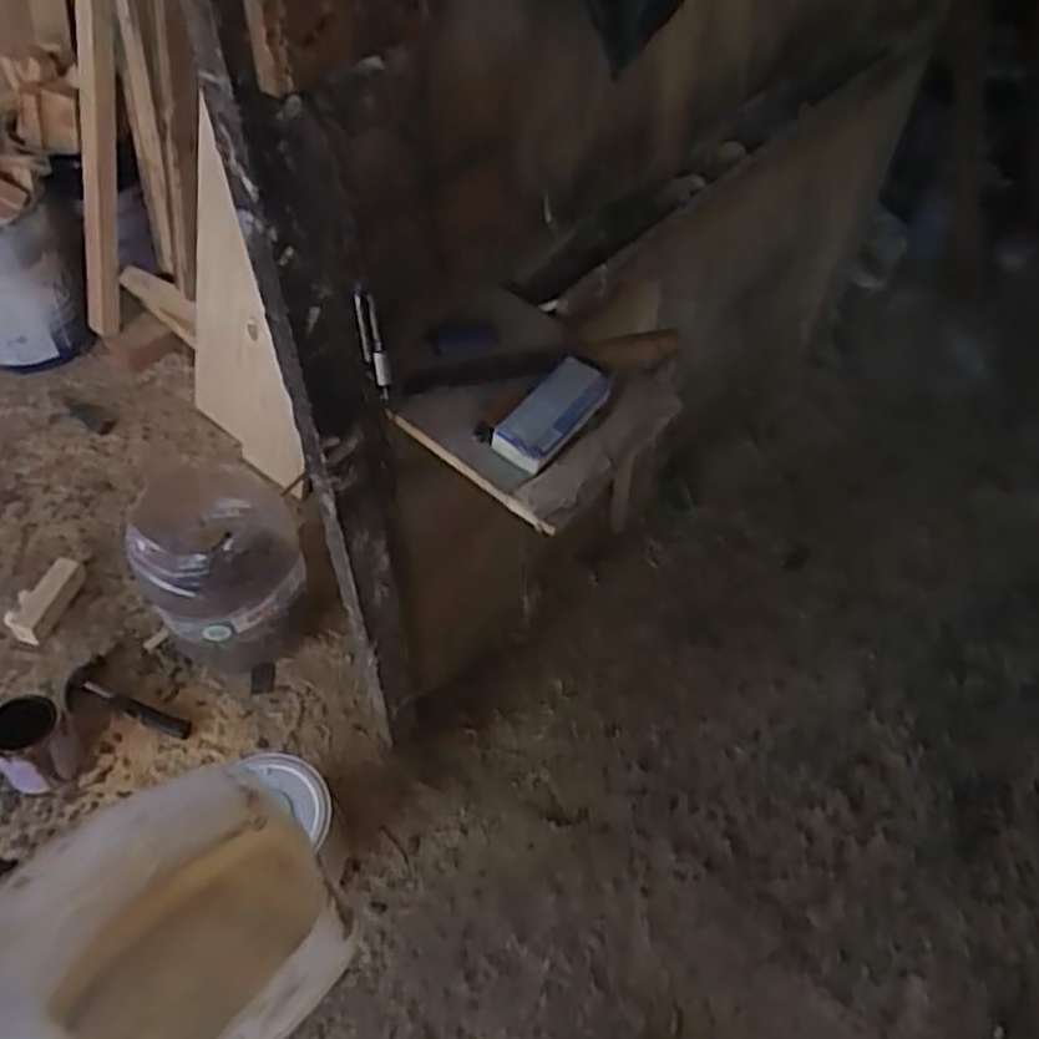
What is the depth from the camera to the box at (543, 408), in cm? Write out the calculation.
Edges: (506, 461), (598, 369)
Physical size across the line of sight ~ 12.9 cm
Apparent size = sqrt((598 - 506)**2 + (461 - 369)**2) = 130 px
Focal length ~ 860 px
Distance from the camera = focal length * physical size / apparent size = 860 * 12.9 / 130 = 85.3 cm
